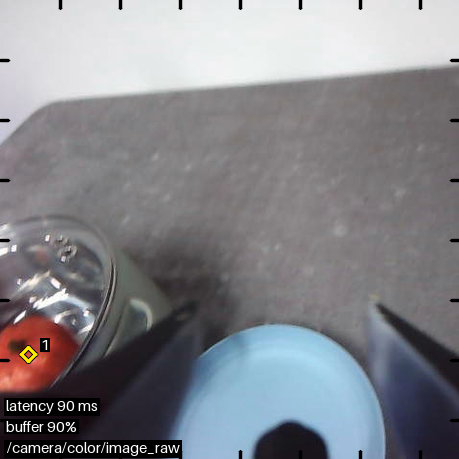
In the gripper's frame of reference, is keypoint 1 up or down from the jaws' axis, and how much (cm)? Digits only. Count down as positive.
+16.1
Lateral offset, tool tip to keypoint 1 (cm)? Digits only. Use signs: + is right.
-21.8
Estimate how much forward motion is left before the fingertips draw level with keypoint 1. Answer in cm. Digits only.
19.1
